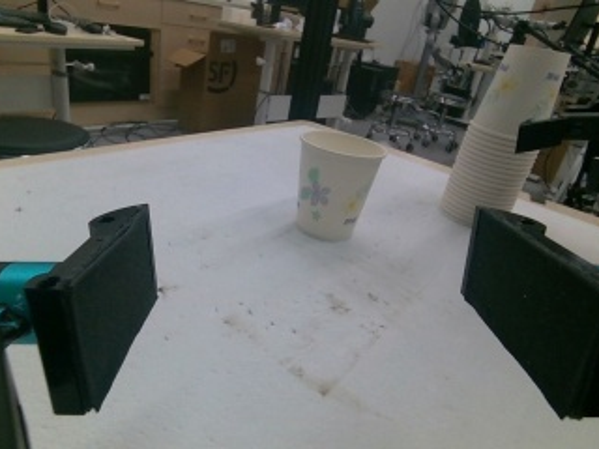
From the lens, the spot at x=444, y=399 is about 223mm away.
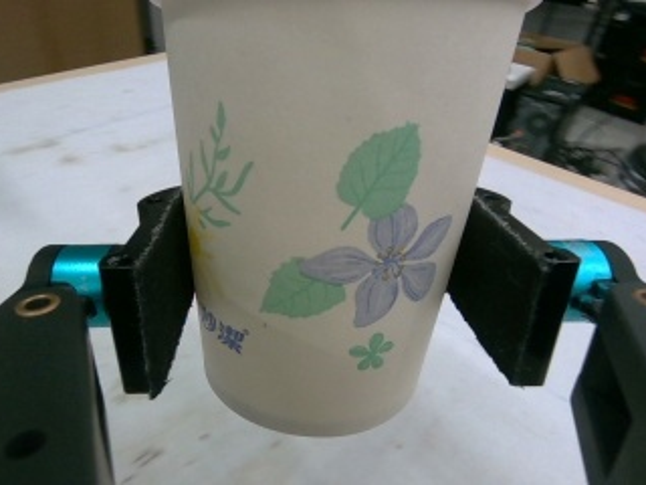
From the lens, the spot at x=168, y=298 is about 82mm away.
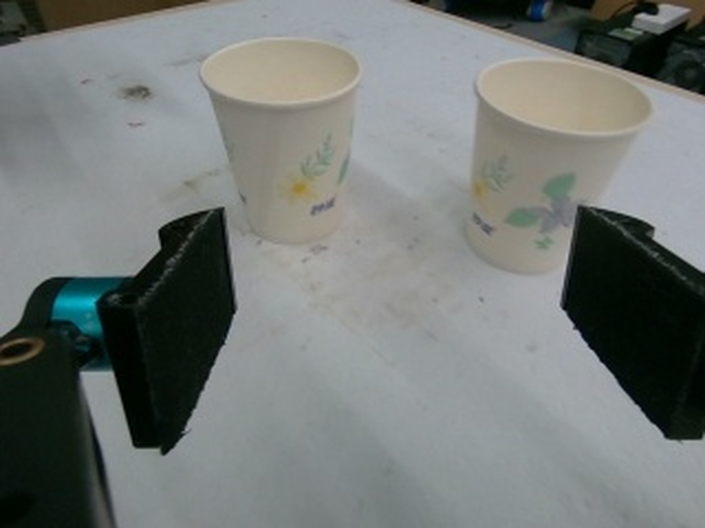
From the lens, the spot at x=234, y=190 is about 280mm away.
